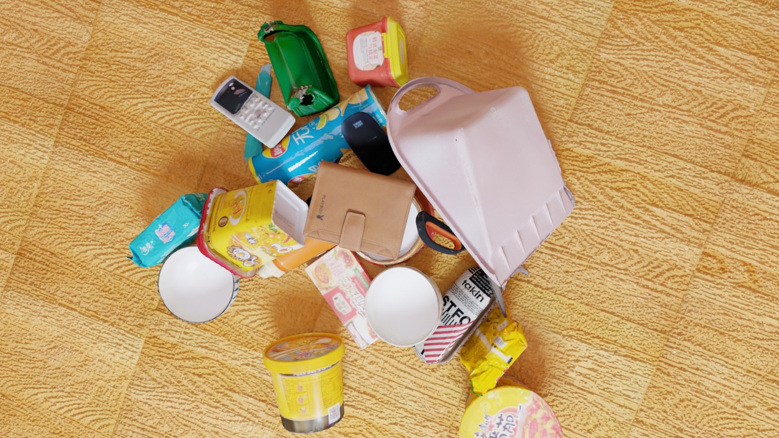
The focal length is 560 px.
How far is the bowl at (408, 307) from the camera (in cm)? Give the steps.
Edge pixels: (403, 266), (403, 347)
Physical span ≈ 11.7 cm
Span in pixels = 347 − 266 = 81 px
Distance = focal length × physical span ÷ span in pixels = 560 × 11.7 ÷ 81 = 80.9 cm
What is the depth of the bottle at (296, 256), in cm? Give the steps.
Edge pixels: (259, 276), (323, 241)
Physical span ≈ 11.0 cm
Span in pixels = √((323 − 259)² + (276 − 241)²) = 73 px
Distance = focal length × physical span ÷ span in pixels = 560 × 11.0 ÷ 73 = 84.4 cm
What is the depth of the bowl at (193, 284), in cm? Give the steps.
Edge pixels: (164, 261), (228, 309)
Physical span ≈ 12.1 cm
Span in pixels = √((228 − 164)² + (309 − 261)²) = 80 px
Distance = focal length × physical span ÷ span in pixels = 560 × 12.1 ÷ 80 = 84.7 cm
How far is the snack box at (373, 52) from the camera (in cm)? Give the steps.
Edge pixels: (383, 17), (383, 86)
Physical span ≈ 10.1 cm
Span in pixels = 86 − 17 = 69 px
Distance = focal length × physical span ÷ span in pixels = 560 × 10.1 ÷ 69 = 82.0 cm
